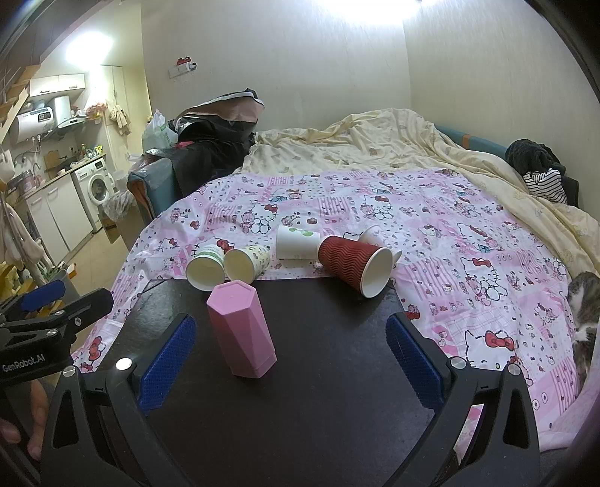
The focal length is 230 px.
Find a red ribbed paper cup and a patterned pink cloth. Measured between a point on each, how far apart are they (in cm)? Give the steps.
Red ribbed paper cup: at (363, 266), depth ≈ 32.9 cm
Patterned pink cloth: at (478, 283), depth ≈ 32.5 cm
Gap across the image ≈ 25.0 cm
Depth gap = 32.9 - 32.5 = 0.4 cm
Straight-line distance = √(gap across the image² + depth gap²) = √(25.0² + 0.4²) = 25.0 cm
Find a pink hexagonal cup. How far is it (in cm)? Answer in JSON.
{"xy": [238, 321], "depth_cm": 21.2}
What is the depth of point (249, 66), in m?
1.250
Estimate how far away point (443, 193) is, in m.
0.648
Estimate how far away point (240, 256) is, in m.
0.393
